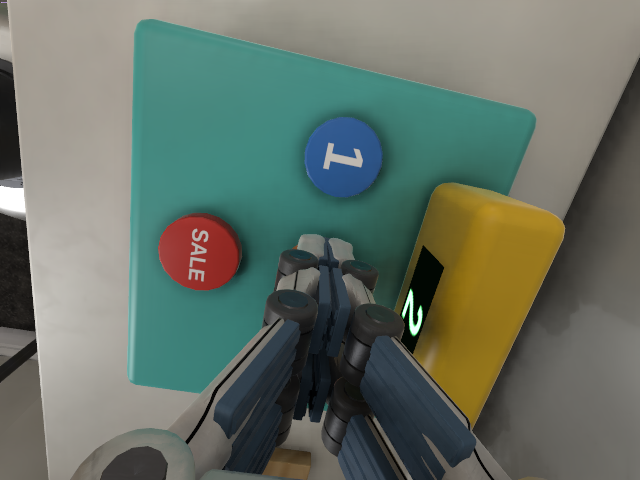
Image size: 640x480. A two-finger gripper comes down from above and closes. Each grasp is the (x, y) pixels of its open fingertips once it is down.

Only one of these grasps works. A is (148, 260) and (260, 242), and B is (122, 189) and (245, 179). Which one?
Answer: A

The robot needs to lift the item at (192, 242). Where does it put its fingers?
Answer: [[151, 209], [251, 285]]

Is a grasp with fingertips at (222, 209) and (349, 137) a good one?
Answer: No

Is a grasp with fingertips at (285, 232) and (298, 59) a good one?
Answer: No

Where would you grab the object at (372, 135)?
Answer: [[301, 201], [386, 107]]

